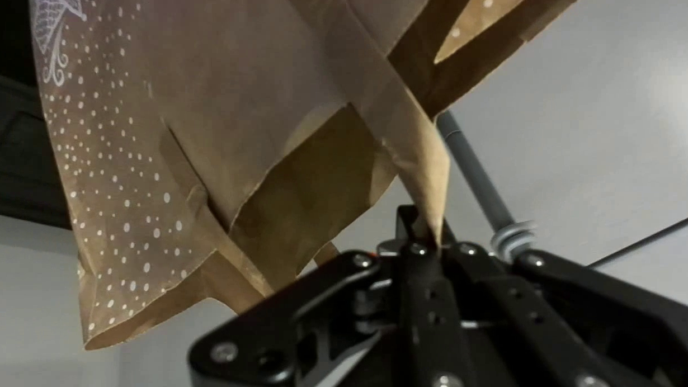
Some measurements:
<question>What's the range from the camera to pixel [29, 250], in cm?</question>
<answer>122.8cm</answer>
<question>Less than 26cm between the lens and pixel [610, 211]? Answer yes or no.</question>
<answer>no</answer>
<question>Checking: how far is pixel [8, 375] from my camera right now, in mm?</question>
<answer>1051mm</answer>
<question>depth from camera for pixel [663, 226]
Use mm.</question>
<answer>517mm</answer>
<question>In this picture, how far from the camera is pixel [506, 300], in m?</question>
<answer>0.096m</answer>
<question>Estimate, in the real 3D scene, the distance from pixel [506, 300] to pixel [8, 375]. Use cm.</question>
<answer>137.9cm</answer>
